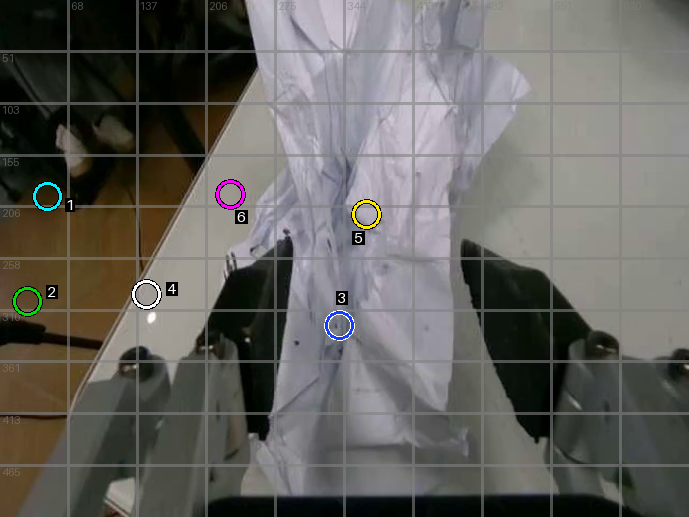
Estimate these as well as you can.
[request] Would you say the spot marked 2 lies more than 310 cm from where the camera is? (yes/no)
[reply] No
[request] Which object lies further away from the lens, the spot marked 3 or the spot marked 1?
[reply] Probably the spot marked 1.
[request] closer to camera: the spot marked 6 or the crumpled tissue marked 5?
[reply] The crumpled tissue marked 5 is nearer the lens.
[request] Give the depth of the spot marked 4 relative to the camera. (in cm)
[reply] About 19.4 cm.
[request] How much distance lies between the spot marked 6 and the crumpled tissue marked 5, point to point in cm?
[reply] 11.9 cm or so.
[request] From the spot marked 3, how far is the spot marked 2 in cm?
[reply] 188.9 cm
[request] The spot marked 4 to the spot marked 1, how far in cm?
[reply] Somewhere around 214.0 cm.
